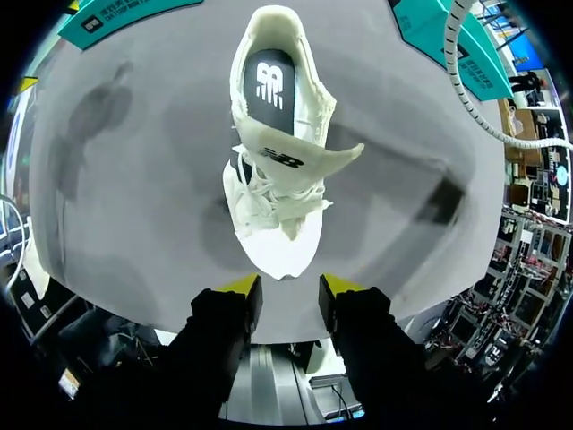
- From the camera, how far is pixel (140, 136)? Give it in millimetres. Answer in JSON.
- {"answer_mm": 195}
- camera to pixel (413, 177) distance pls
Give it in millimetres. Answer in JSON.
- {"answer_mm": 270}
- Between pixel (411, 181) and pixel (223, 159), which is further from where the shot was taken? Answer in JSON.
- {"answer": "pixel (411, 181)"}
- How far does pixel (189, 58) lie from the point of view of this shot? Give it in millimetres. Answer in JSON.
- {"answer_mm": 186}
